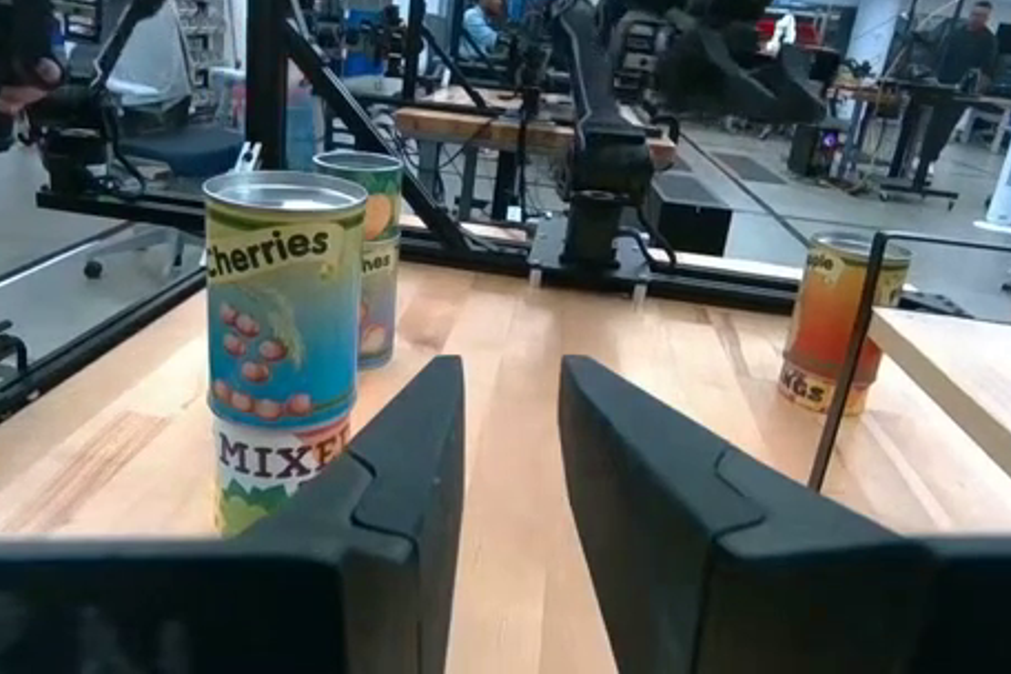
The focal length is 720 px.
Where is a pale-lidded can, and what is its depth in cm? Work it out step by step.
Location: (284, 216)
Edges: (210, 351), (356, 348)
Size in the image = sqrt((356 - 210)^2 + (351 - 348)^2) = 146 px
Real size ≈ 6.1 cm
Depth = focal length * real size / size in the image = 720 * 6.1 / 146 = 30.1 cm
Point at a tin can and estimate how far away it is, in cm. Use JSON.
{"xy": [836, 267], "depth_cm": 51.4}
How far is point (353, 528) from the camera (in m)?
0.057
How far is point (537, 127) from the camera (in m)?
2.025
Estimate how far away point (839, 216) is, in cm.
454.4
